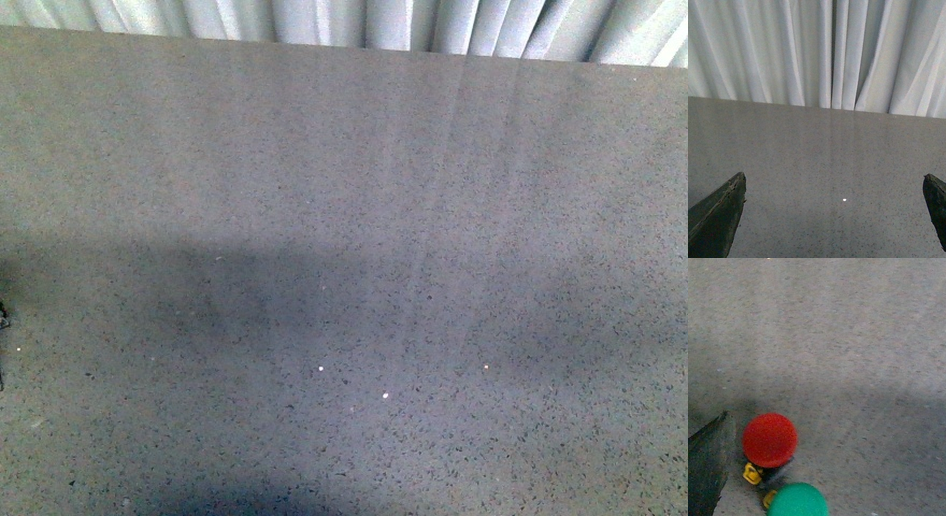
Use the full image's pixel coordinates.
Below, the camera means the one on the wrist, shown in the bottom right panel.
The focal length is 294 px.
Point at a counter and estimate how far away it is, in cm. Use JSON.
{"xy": [884, 313], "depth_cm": 39.3}
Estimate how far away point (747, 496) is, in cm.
23.3
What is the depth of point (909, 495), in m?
0.26
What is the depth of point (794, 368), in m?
0.32
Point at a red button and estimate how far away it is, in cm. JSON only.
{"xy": [769, 439], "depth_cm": 19.6}
